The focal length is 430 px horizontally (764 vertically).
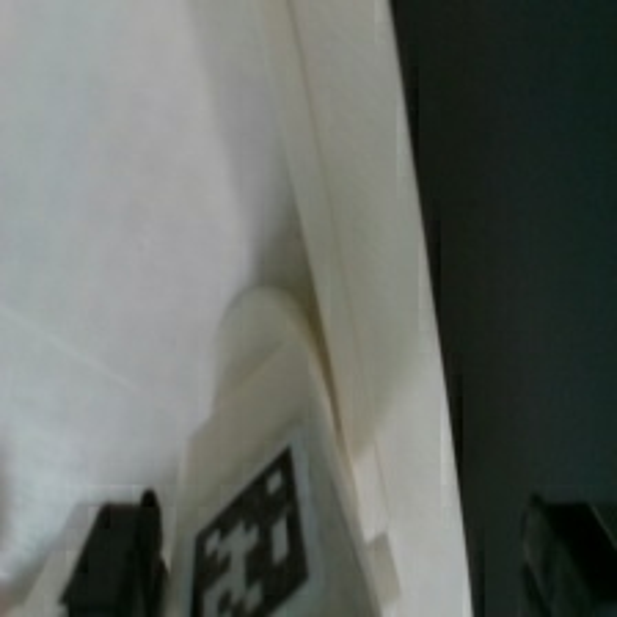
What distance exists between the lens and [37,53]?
0.110 m

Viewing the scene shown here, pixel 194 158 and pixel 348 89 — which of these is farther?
pixel 194 158

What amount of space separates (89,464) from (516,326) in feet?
0.463

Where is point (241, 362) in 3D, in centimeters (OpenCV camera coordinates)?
(-1.8, 0.8, 11.0)

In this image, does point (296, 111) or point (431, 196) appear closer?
point (296, 111)

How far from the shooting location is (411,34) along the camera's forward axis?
12.6 centimetres

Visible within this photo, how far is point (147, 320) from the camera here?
127 mm

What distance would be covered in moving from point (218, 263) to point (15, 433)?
0.066 meters

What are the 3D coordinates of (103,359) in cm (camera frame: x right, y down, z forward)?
(-6.1, 0.9, 12.7)

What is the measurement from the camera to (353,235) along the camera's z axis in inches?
4.11

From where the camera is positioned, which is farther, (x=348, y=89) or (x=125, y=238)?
(x=125, y=238)

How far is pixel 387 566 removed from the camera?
12.7 cm

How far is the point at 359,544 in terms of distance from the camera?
73 millimetres

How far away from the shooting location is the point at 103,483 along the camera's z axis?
0.135 metres

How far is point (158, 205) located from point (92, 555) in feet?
0.211

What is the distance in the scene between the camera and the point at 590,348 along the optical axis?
15.8 centimetres

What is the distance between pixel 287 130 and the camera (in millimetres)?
98

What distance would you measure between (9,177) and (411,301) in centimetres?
10.6

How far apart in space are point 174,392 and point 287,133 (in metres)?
0.063

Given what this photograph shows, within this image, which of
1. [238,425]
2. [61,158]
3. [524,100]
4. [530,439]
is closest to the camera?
[238,425]

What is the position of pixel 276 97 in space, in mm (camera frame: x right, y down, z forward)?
(-8, -26, 96)

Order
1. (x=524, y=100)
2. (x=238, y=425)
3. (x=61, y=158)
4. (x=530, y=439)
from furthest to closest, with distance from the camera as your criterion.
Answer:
1. (x=530, y=439)
2. (x=524, y=100)
3. (x=61, y=158)
4. (x=238, y=425)
